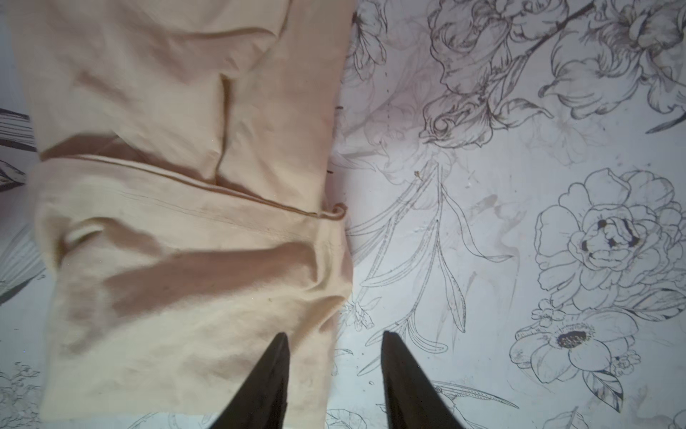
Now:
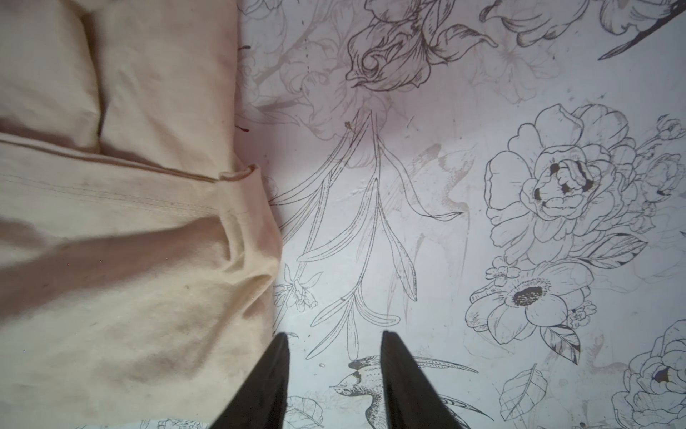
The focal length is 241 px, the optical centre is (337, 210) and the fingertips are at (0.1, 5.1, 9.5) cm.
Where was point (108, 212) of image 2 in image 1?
[216, 232]
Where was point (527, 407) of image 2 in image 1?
out of view
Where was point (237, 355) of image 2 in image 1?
[308, 364]
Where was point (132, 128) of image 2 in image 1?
[243, 166]
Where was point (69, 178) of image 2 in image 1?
[194, 203]
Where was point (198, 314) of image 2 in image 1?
[276, 324]
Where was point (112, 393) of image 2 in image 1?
[196, 385]
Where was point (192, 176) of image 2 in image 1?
[285, 207]
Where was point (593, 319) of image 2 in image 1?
[637, 368]
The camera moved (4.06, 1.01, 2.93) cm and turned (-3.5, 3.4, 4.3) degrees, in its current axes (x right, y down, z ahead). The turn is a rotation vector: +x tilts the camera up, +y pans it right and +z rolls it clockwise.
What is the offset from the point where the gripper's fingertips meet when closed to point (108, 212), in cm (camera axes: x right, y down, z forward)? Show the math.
In image 1: (216, 232)
Lens distortion: small
With the camera's turn undone = (216, 232) rotated by (3.5, -3.4, -4.3) degrees = (200, 227)
Shift in x = 200 - 108 = 92 px
Pixels from centre = 200 - 337 = -137 px
Depth = (focal length * move right - pixels from centre * move ahead) / shift = (241 * 4.06 - (-137) * 2.93) / 92 = (978.46 - (-401.41)) / 92 = 1379.87 / 92 = 15.0 cm
Right of the camera = (x - centre x) * depth / focal length = (108 - 337) * 15.0 / 241 = -14.3 cm
Down from the camera = (y - centre y) * depth / focal length = (212 - 210) * 15.0 / 241 = 0.1 cm
Offset = (right, down, depth) - fingertips = (-14.3, 0.1, 15.0) - (0.1, 5.1, 9.5) = (-14.4, -5.0, 5.5) cm
Would the fingertips close on that exact spot? no
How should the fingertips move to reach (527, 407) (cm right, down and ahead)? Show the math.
In image 1: out of view, so can't triangulate
Depth by eye ~ 21.4 cm
Right of the camera ~ 17.0 cm
Down from the camera ~ 16.3 cm
Offset = (right, down, depth) - fingertips = (17.0, 16.3, 21.4) - (0.1, 5.1, 9.5) = (16.9, 11.2, 11.9) cm
Would the fingertips close on that exact spot? no
